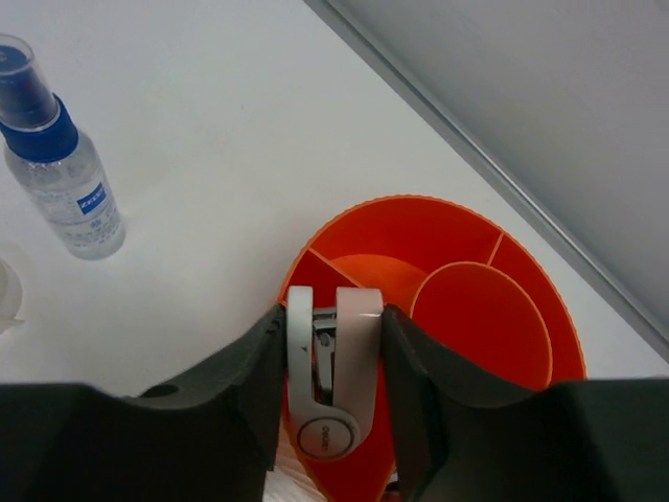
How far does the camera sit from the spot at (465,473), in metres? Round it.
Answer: 0.06 m
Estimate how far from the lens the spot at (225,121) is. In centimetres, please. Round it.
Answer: 29 cm
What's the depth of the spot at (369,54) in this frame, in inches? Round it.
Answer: 15 in
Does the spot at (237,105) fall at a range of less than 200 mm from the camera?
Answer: no
